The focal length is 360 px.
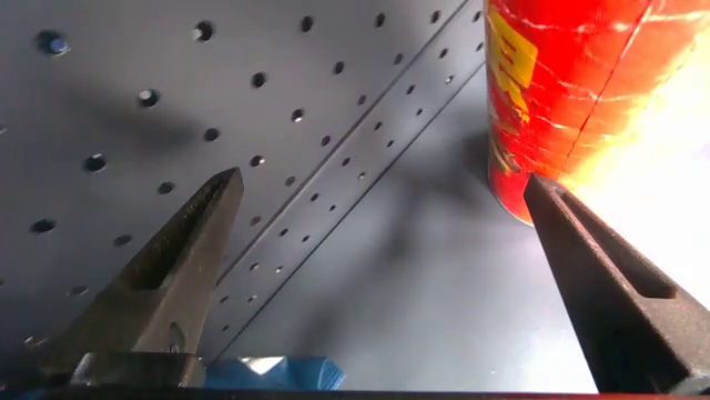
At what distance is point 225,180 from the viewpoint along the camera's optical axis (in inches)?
4.54

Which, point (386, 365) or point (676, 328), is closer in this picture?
point (676, 328)

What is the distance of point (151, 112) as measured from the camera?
104 mm

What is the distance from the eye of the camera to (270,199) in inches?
6.56

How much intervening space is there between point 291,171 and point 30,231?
0.091m

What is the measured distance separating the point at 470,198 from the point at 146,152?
6.14 inches

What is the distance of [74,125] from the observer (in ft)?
0.308

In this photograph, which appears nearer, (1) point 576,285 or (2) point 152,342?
(2) point 152,342

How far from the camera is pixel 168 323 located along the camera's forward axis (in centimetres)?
7.9

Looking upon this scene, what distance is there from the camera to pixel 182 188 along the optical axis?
0.425ft

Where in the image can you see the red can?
(577, 90)

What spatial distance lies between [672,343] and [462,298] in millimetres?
125

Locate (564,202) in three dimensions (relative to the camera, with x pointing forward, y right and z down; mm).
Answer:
(104, 60, -1)

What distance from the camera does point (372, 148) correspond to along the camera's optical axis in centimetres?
19.5

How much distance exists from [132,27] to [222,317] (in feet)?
0.520

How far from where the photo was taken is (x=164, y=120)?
0.357 feet

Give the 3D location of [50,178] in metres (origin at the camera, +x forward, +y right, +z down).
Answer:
(0.099, -0.084, -0.007)

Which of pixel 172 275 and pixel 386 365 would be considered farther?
pixel 386 365
